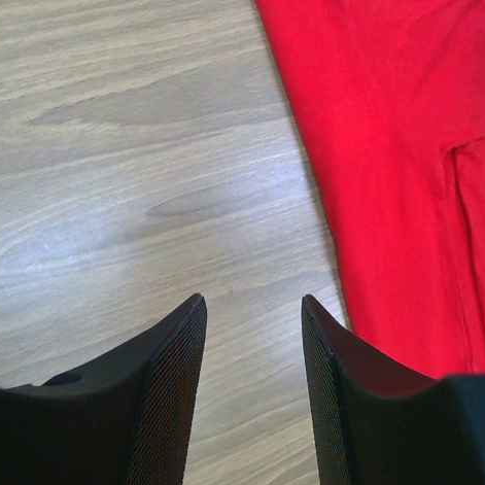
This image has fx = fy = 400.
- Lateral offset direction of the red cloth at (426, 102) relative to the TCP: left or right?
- Right
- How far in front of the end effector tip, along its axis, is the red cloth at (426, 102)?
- 8.1 inches
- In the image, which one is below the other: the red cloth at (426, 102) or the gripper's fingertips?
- The gripper's fingertips
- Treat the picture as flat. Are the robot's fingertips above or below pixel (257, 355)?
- Above
